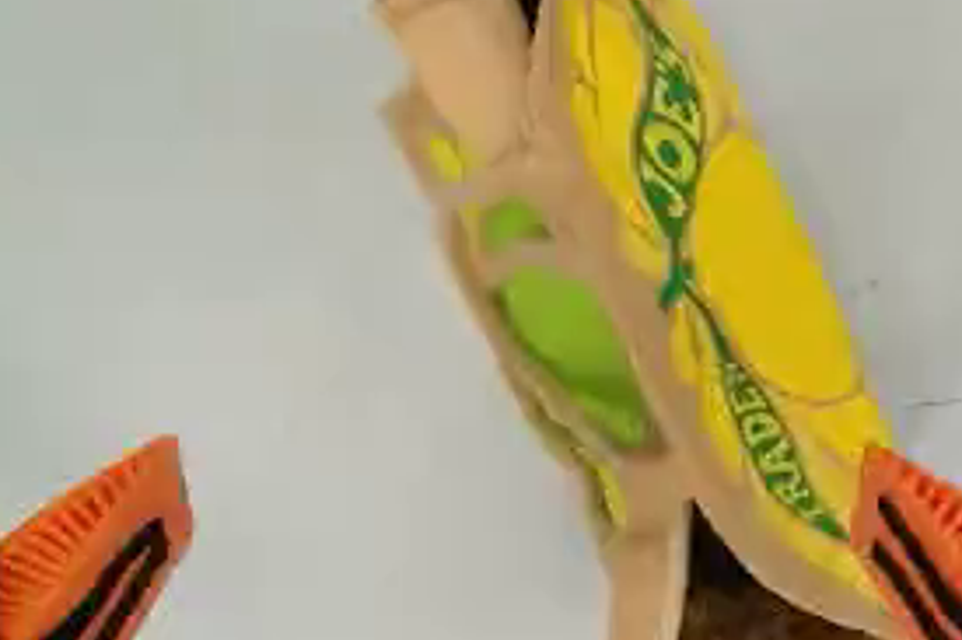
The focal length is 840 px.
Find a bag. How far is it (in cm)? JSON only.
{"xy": [638, 271], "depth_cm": 35.7}
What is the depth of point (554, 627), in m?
0.68
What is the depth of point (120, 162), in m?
0.66
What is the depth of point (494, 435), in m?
0.66
